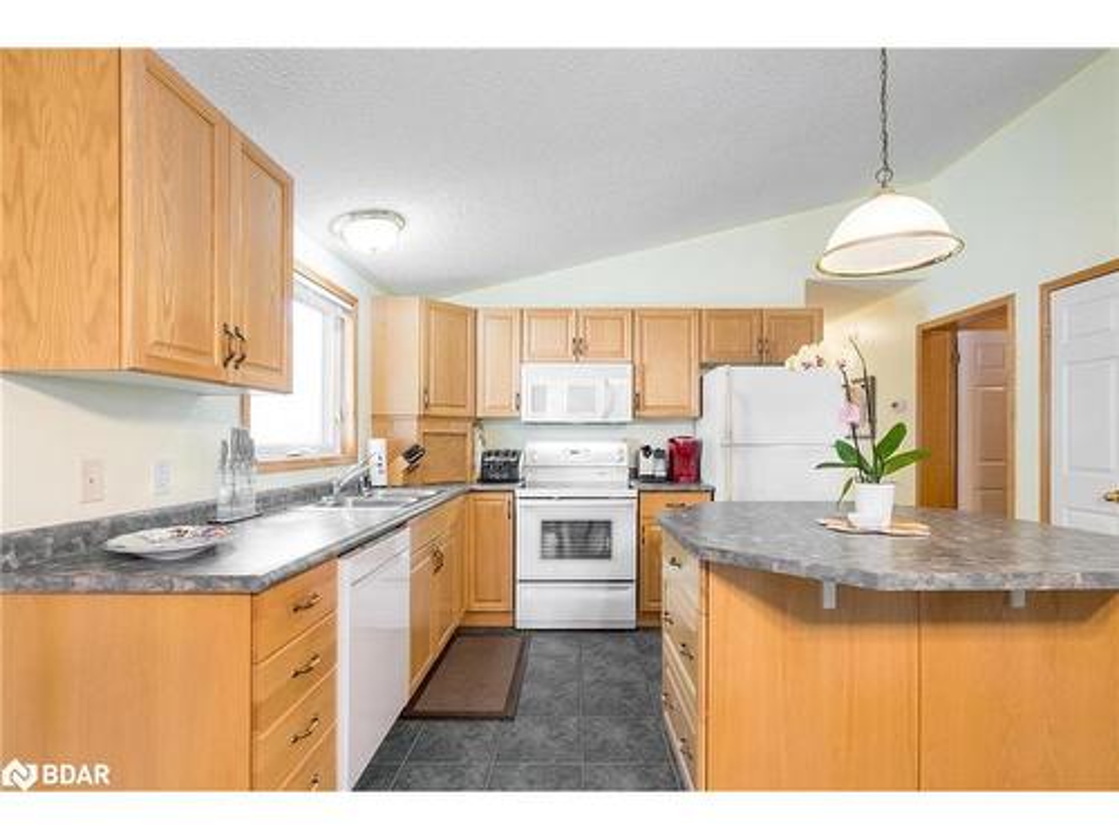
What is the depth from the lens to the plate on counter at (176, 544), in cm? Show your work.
Edge pixels: (105, 545), (231, 535)
Physical size across the line of sight ~ 31.9 cm
Size in the image = sqrt((231 - 105)**2 + (545 - 535)**2) = 126 px
Focal length ~ 530 px
Distance = focal length * physical size / size in the image = 530 * 31.9 / 126 = 134.2 cm
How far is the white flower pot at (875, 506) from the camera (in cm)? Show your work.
Edge pixels: (872, 483), (872, 528)
Physical size across the line of sight ~ 13.0 cm
Size in the image = 528 - 483 = 45 px
Distance = focal length * physical size / size in the image = 530 * 13.0 / 45 = 153.1 cm
